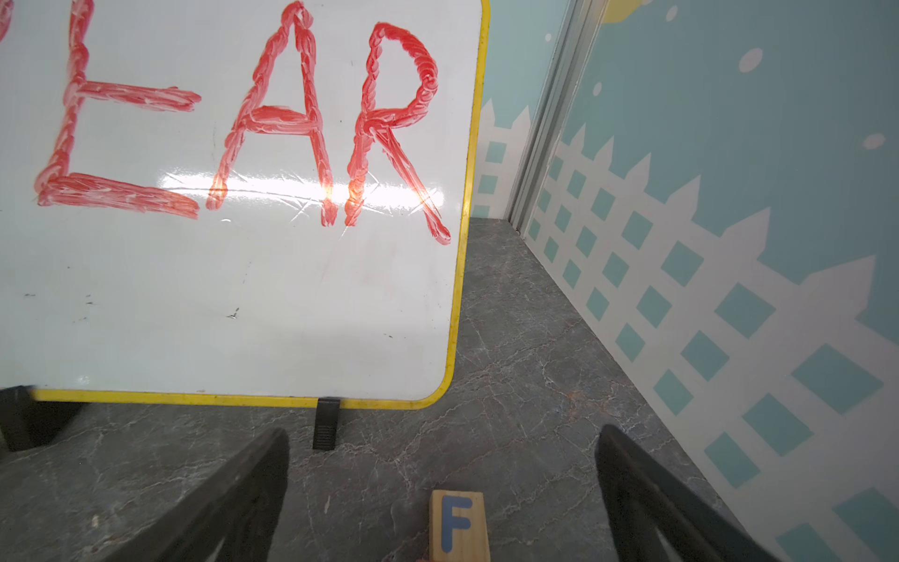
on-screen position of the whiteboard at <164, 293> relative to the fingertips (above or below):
Above
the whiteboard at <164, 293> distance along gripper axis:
9.9 centimeters
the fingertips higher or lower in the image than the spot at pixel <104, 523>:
Higher
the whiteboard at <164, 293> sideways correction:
Left by 16.8 centimeters
